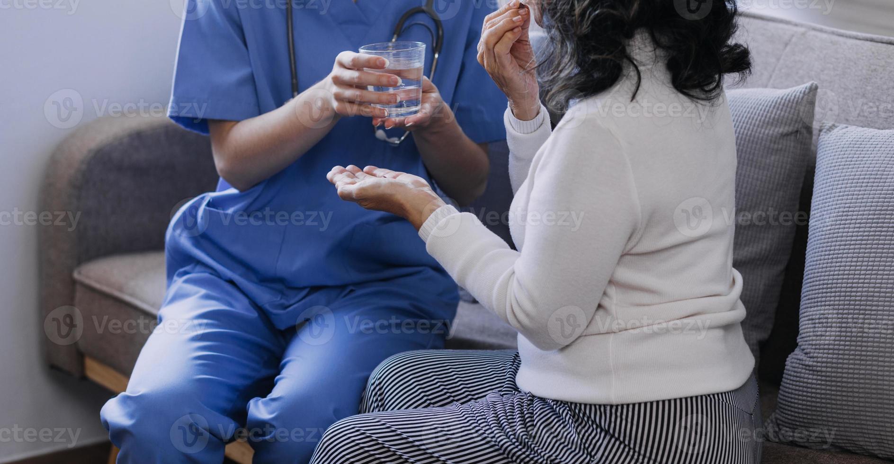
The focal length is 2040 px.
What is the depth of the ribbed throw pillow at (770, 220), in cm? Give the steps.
Opposite edges: (744, 88), (756, 358)
Real size ≈ 35.6 cm
Apparent size = sqrt((756 - 744)^2 + (358 - 88)^2) = 270 px
Depth = focal length * real size / apparent size = 2040 * 35.6 / 270 = 269.0 cm
